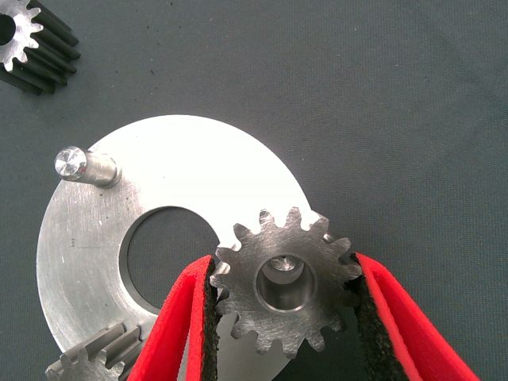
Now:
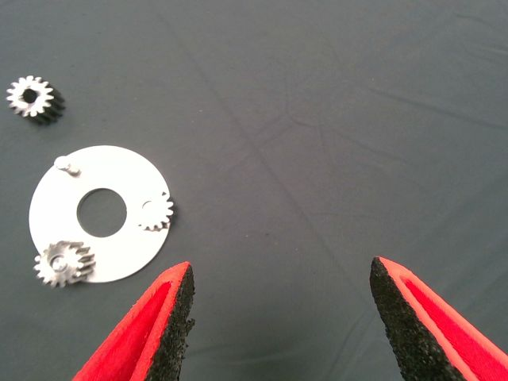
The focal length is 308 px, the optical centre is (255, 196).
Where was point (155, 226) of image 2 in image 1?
hidden
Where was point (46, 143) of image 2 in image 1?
[53, 128]
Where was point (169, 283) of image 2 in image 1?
on the gripper
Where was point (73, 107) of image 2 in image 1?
[94, 53]
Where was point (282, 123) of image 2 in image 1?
out of view
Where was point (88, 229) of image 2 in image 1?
[146, 296]
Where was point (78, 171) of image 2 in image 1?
[115, 177]
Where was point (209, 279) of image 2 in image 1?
out of view
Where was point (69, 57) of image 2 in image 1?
out of view
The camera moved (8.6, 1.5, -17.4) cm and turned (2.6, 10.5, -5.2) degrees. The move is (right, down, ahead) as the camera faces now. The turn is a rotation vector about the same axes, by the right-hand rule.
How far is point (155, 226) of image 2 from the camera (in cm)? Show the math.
Match in image 1: hidden, so can't triangulate
Depth by eye: about 30.9 cm
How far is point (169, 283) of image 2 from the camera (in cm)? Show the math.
Match in image 1: it moves with the camera, so can't triangulate
Depth by eye: about 8.2 cm
